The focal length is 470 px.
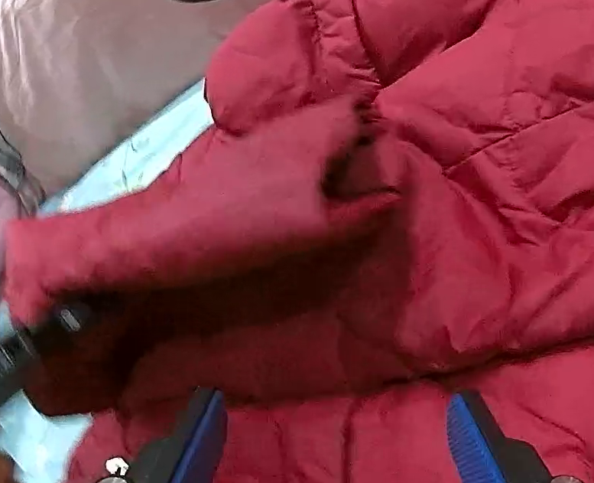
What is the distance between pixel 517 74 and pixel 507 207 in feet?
0.21

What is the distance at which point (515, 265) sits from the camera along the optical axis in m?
0.18

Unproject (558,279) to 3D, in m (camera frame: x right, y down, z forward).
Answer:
(0.099, 0.014, 0.160)

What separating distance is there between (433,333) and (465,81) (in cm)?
12.5

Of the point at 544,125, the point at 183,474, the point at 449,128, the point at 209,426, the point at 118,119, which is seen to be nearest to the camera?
the point at 183,474

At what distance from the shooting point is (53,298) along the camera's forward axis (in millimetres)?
198

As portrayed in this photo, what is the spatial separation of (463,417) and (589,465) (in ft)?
0.24

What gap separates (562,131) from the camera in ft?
0.59

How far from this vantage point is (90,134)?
61.4cm

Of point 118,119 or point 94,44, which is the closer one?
point 94,44

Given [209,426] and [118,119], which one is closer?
[209,426]

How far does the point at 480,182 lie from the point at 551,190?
0.04m

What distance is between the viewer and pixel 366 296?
0.689ft

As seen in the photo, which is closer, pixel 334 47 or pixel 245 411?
pixel 245 411

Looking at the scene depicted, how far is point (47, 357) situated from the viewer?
0.19 m

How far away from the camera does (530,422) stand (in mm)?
148

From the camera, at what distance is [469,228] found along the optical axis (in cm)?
20.5

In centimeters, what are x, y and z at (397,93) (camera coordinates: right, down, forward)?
(5.4, -8.1, 24.6)

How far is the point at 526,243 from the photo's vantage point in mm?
184

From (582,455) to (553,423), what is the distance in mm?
16

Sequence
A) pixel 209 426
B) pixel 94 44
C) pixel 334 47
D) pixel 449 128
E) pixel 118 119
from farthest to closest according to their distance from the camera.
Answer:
pixel 118 119 > pixel 94 44 > pixel 334 47 > pixel 449 128 > pixel 209 426

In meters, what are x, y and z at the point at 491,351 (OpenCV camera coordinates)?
(0.076, 0.043, 0.170)

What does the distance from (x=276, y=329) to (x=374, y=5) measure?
223 mm
